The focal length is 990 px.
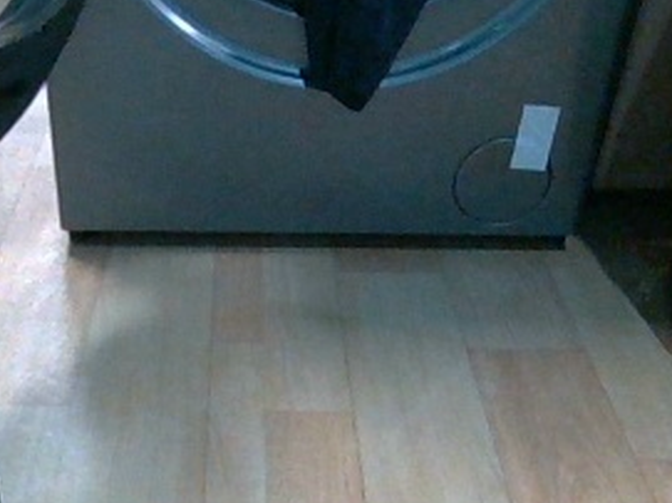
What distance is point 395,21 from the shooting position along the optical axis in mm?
986

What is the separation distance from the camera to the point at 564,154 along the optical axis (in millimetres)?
1142

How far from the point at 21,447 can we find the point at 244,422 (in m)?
0.203

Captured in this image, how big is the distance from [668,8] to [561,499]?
524 mm

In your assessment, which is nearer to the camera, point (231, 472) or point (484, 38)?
point (231, 472)

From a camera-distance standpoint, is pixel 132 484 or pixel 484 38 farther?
pixel 484 38

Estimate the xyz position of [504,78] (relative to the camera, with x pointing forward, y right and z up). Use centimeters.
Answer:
(107.6, 17.9, 18.4)

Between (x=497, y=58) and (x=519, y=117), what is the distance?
7.8 cm

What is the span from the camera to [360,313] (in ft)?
3.563

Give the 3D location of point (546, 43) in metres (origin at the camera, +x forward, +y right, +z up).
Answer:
(1.057, 0.219, 0.217)

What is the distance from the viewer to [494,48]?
3.456 feet

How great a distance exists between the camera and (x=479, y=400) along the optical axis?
3.212ft

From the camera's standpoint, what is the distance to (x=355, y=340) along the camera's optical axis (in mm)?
1045

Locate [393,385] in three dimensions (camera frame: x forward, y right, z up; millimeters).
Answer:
(986, 56, -134)

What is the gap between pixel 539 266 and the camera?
47.41 inches

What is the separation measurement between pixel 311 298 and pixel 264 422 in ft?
0.698

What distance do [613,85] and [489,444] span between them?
1.429ft

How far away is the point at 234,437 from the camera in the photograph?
0.902 meters

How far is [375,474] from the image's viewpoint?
2.879ft

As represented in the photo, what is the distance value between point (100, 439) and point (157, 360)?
0.414ft
